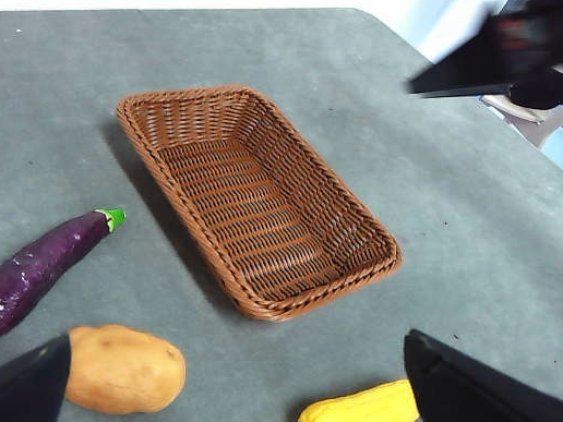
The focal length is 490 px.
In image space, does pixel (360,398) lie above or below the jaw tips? below
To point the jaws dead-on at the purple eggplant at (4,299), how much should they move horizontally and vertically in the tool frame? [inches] left by 6.7; down by 3.5
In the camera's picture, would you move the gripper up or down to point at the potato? down
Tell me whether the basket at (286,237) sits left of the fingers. nope
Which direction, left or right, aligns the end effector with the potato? left
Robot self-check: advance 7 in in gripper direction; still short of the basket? yep
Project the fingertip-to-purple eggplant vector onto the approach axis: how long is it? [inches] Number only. 8.3
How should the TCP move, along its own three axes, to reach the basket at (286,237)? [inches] right by 2.0; down by 4.0; forward by 15.2
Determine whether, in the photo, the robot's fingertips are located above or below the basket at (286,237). below
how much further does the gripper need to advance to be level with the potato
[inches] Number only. 6.7
